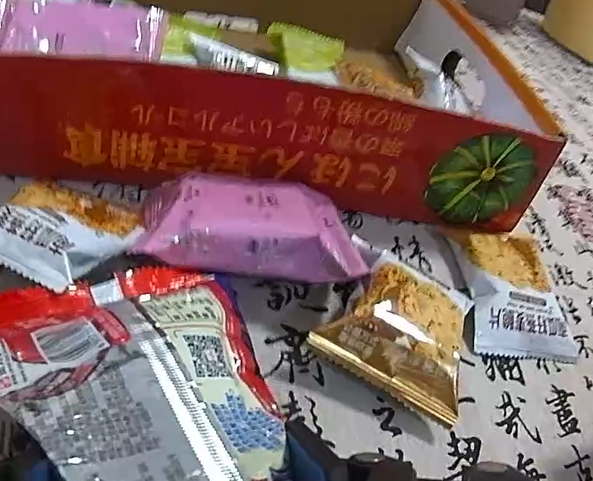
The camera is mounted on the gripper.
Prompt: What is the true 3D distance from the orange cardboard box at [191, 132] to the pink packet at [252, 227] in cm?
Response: 6.2 centimeters

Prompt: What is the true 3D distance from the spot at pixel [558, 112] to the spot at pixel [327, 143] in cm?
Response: 34.0 centimeters

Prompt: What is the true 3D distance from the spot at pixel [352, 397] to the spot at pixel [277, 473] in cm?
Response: 8.3 centimeters

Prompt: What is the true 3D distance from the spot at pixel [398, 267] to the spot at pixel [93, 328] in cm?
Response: 12.1 centimeters

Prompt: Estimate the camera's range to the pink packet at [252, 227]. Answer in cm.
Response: 20.2 centimeters

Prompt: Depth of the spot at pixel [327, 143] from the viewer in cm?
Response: 24.9 centimeters

